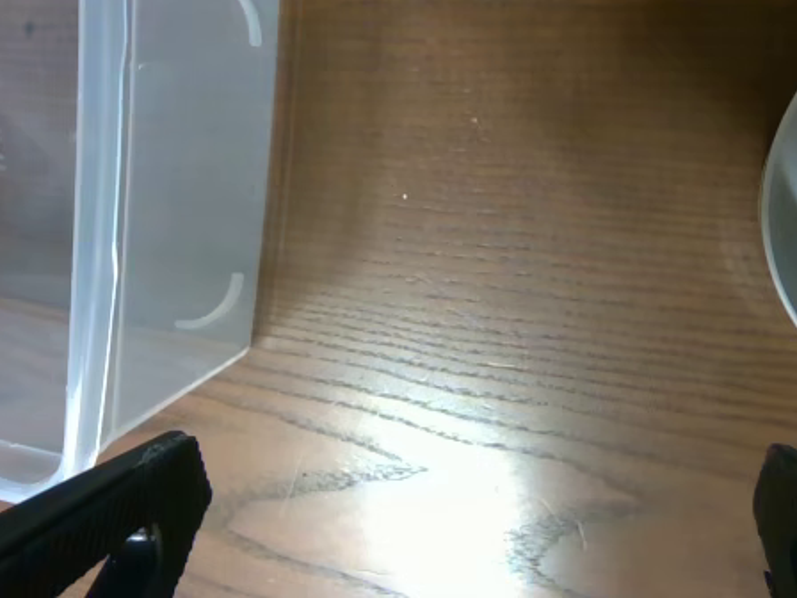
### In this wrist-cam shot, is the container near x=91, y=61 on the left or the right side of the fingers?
Left

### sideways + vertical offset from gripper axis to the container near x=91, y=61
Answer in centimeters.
9.7 cm left, 6.0 cm up

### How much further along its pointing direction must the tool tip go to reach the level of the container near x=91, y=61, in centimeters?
Approximately 8.2 cm

